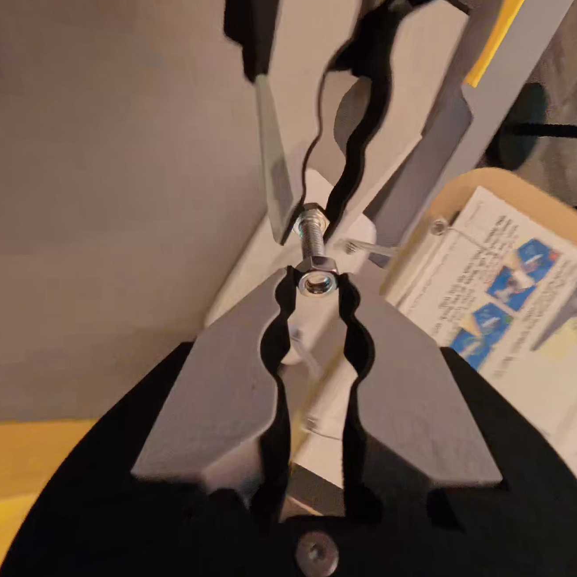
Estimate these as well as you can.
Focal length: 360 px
distance between pixel x=123, y=371 and pixel x=505, y=301 (cm): 37.3
pixel x=538, y=496 distance from pixel x=9, y=511 (cm): 49.4
deeper object, pixel x=538, y=496 vs pixel x=123, y=371: pixel x=123, y=371
camera range to pixel x=450, y=534 (cm): 4.8
nearer item, pixel x=232, y=189 vs pixel x=563, y=119: pixel x=232, y=189
